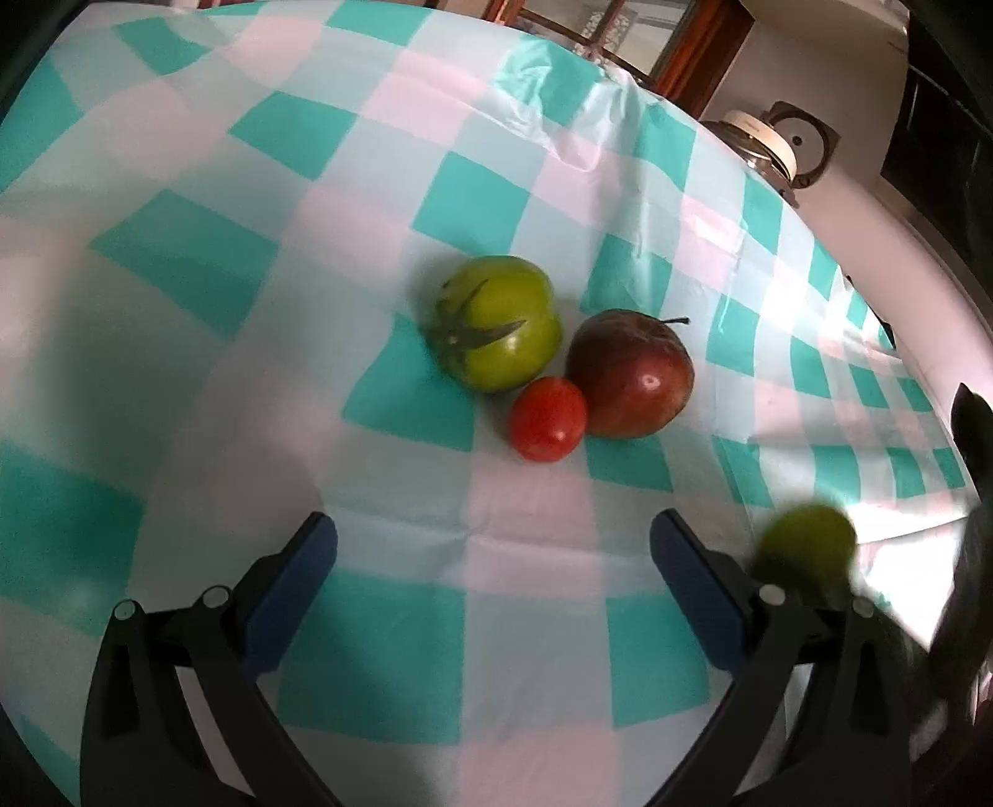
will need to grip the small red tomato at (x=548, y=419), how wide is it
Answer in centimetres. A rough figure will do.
3 centimeters.

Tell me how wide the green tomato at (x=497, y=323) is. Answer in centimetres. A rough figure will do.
5 centimeters.

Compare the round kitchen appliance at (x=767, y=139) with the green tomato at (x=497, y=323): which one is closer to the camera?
The green tomato.

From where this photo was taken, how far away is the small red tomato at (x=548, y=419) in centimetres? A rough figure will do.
15 centimeters.

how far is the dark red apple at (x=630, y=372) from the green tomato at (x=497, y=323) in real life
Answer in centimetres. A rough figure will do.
6 centimeters.

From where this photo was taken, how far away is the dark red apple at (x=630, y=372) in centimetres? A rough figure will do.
15 centimeters.

